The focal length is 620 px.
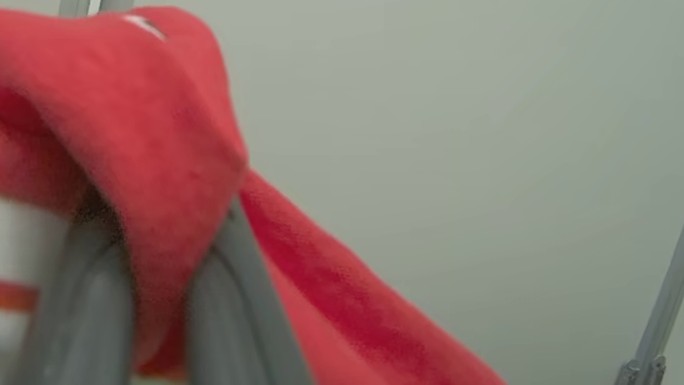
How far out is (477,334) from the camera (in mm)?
1036

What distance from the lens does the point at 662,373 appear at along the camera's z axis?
4.000 ft

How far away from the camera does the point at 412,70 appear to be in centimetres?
81.3

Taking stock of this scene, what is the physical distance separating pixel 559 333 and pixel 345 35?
2.101ft

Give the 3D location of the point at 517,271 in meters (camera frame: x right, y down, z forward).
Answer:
(0.245, 0.111, 1.031)

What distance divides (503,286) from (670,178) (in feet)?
1.085

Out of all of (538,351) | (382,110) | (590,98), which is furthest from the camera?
(538,351)

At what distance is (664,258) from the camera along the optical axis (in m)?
1.187

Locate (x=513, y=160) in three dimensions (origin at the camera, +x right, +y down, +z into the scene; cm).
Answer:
(22.8, -4.8, 94.5)

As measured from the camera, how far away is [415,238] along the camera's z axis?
914mm

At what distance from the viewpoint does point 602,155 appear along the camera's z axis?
3.368 ft

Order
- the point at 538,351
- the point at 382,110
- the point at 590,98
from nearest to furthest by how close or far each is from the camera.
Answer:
the point at 382,110, the point at 590,98, the point at 538,351

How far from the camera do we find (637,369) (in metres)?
1.209

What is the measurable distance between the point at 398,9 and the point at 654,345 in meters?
0.760

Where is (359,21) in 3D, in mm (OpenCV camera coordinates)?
(22, -205, 753)

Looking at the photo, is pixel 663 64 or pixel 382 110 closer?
pixel 382 110

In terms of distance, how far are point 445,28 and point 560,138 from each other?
0.870ft

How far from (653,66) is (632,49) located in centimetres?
5.5

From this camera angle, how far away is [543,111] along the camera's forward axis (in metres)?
0.940

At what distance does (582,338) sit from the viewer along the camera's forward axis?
1162 millimetres

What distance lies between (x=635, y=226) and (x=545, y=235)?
18.1cm

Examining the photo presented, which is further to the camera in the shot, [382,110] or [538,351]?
[538,351]
